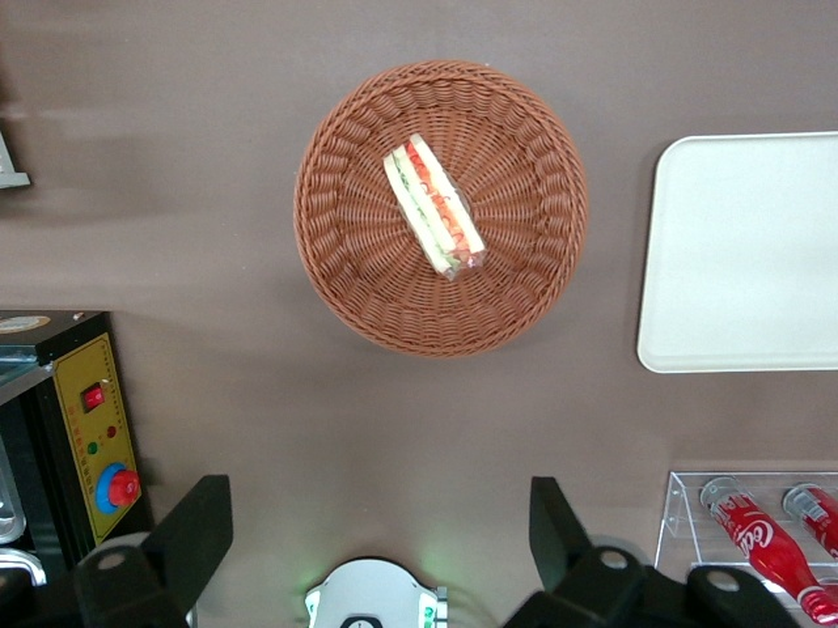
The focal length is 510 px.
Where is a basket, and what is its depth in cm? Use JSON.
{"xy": [352, 236], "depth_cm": 55.8}
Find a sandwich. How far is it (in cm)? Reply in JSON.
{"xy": [435, 207], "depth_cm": 46.2}
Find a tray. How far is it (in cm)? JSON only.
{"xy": [746, 249], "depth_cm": 56.1}
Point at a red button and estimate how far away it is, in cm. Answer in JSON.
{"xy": [93, 397], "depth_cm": 57.7}
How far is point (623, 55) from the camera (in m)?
0.505
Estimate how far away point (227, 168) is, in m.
0.550
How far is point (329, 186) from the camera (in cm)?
52.8
